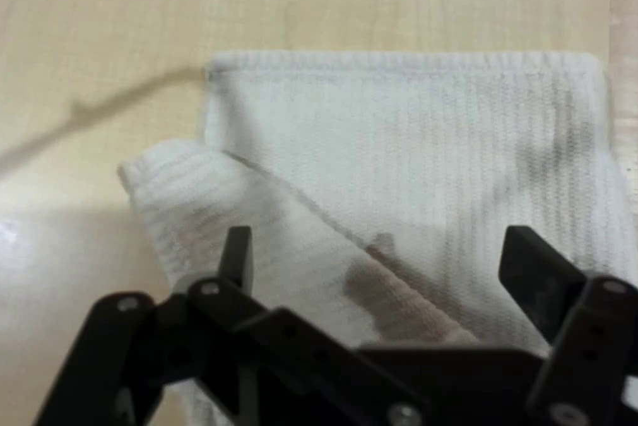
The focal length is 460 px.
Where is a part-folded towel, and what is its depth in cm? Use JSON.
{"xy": [410, 136], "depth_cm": 24.5}
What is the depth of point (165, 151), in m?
0.223
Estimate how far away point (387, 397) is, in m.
0.073
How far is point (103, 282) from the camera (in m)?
0.245
